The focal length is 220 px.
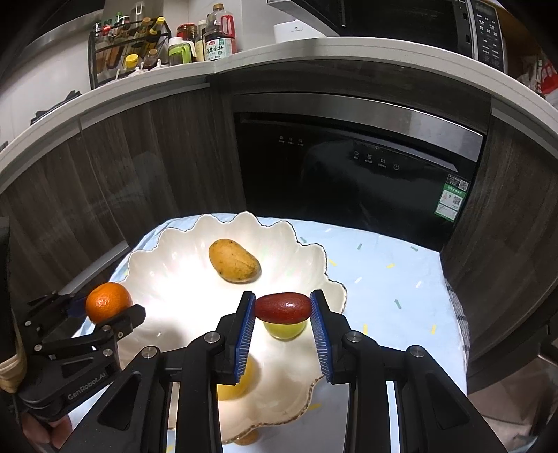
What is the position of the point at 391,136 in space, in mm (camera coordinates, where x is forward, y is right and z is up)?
(312, 192, 183)

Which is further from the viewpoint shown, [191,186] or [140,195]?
[191,186]

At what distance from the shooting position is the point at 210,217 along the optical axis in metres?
0.300

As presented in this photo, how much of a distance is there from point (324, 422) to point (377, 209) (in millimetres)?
392

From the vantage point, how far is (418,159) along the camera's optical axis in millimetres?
297

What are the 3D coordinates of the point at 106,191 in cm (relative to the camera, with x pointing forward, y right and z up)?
(36.9, -40.9, 11.4)

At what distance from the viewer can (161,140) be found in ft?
1.415

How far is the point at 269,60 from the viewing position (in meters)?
0.323

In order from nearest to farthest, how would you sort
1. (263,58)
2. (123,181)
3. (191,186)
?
(263,58) < (123,181) < (191,186)

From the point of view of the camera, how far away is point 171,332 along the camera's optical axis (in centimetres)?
22.9

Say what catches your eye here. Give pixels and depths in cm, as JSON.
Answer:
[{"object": "light blue cloth", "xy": [383, 278], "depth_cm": 28.3}, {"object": "small red fruit", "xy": [283, 307], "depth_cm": 10.6}]

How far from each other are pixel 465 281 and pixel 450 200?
0.191 metres

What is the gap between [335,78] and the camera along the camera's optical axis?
0.303m

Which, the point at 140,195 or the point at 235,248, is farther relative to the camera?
the point at 140,195

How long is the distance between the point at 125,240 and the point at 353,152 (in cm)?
58.3

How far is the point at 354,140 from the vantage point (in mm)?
360

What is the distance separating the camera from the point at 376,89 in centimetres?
27.2

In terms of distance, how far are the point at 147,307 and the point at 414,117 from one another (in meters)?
0.490
